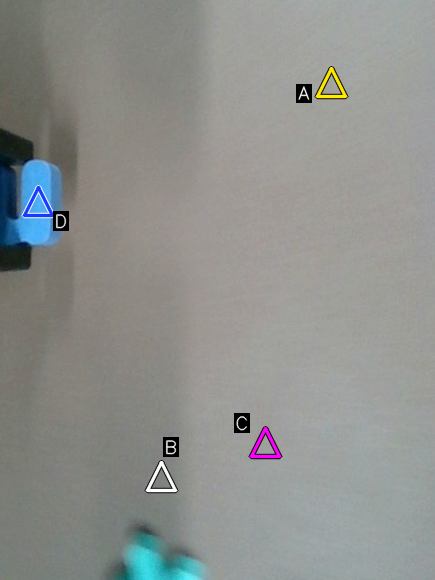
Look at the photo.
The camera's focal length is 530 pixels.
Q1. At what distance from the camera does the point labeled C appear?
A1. 19.0cm

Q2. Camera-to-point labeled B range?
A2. 19.3cm

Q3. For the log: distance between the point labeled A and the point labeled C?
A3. 12.5cm

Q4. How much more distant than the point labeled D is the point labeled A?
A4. 3.5cm

